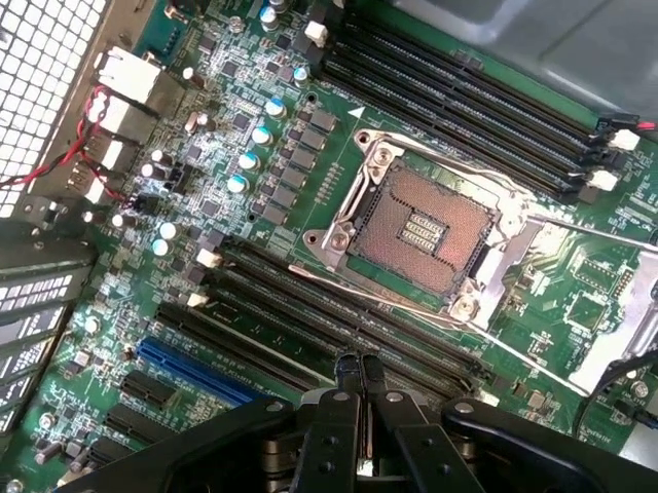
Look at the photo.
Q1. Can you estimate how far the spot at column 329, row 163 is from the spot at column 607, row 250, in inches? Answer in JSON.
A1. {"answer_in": 5.7}

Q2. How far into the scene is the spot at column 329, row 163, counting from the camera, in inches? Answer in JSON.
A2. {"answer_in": 7.9}

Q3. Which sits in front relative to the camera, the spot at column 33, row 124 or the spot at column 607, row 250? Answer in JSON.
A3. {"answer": "spot at column 33, row 124"}

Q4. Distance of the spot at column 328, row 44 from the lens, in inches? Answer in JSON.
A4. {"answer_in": 7.2}

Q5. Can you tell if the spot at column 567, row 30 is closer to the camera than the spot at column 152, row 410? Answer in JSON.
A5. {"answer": true}

